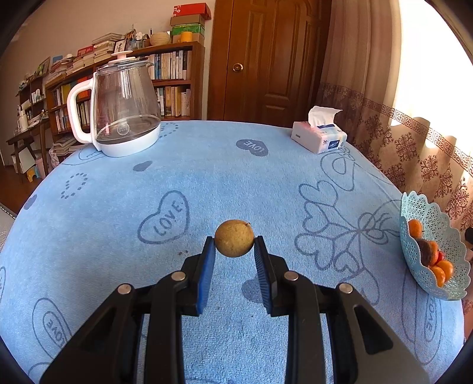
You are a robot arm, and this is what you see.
### Hey, how wide's the round yellow-brown fruit?
[A] 8 millimeters [B] 26 millimeters [C] 14 millimeters
B

### Need the closer of the tissue box and the bookshelf to the camera.
[A] the bookshelf [B] the tissue box
B

### distance from camera to the round yellow-brown fruit?
[A] 110 millimeters [B] 241 millimeters
A

### Which would the camera see as farther away: the blue tablecloth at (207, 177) or the wooden door?
[A] the blue tablecloth [B] the wooden door
B

